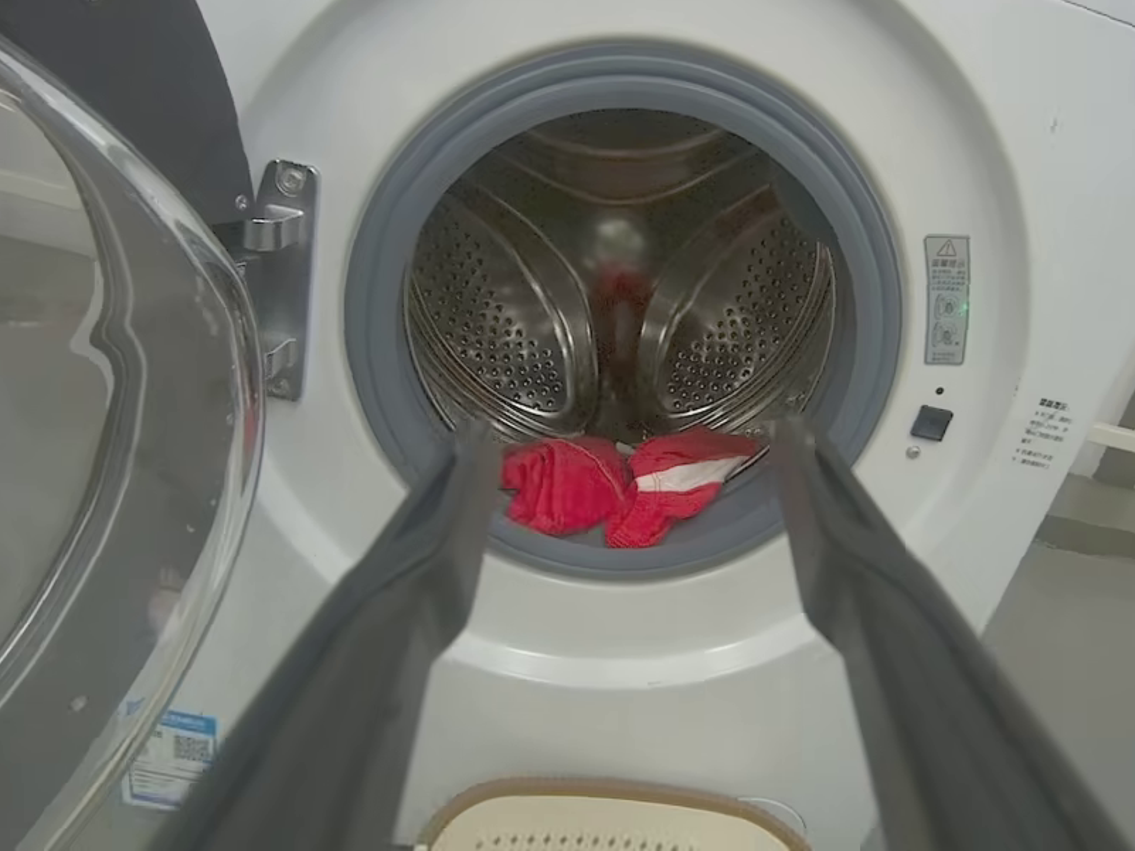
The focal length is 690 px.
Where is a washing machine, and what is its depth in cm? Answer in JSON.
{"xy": [479, 74], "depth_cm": 36.2}
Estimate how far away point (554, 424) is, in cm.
82.1
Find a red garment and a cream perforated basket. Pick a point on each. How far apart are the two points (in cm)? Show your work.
Red garment: pixel (567, 473), depth ≈ 51.3 cm
Cream perforated basket: pixel (510, 813), depth ≈ 49.7 cm
Gap across the image ≈ 25.1 cm
Depth gap = 51.3 - 49.7 = 1.6 cm
Total distance = sqrt(gap across the image^2 + depth gap^2) = sqrt(25.1^2 + 1.6^2) = 25.2 cm
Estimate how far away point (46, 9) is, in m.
0.209
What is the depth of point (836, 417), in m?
0.442
